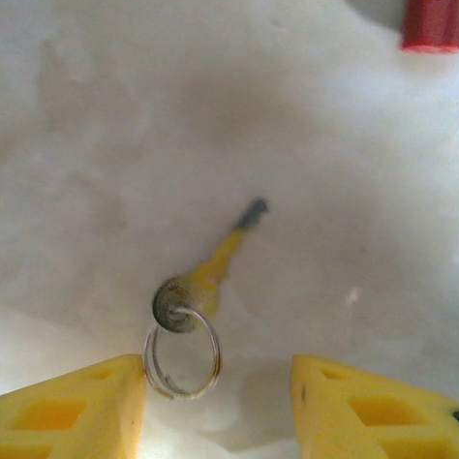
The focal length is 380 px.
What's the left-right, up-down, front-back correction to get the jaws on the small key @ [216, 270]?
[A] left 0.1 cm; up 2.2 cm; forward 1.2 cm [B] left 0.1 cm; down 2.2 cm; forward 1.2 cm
[A] left 0.1 cm; up 2.2 cm; forward 1.2 cm
